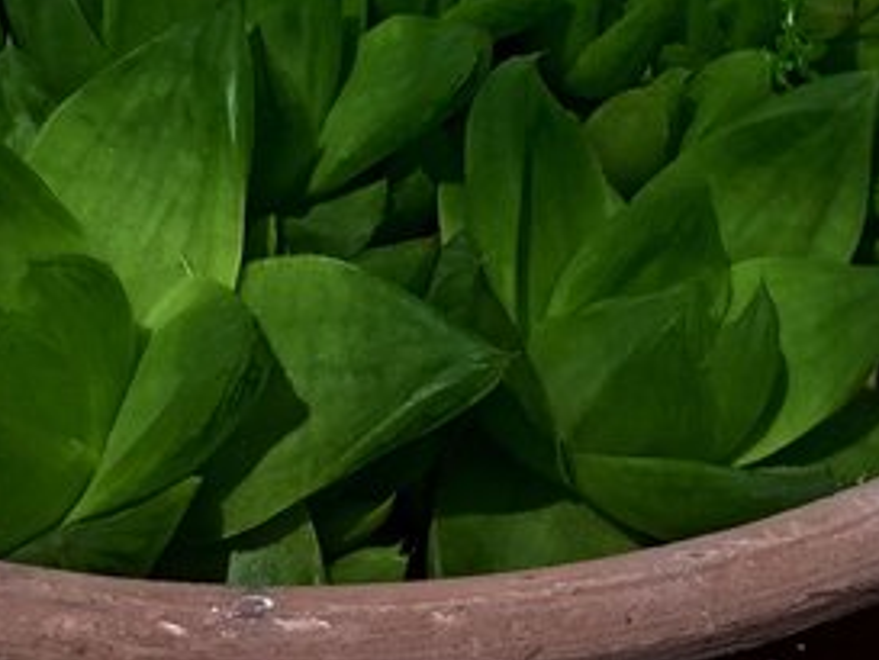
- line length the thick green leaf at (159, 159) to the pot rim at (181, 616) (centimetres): 7.1
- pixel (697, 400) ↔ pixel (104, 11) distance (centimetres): 10.3
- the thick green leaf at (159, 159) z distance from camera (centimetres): 54.4
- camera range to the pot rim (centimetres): 50.1
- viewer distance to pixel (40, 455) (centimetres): 52.7
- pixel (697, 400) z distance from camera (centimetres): 53.9
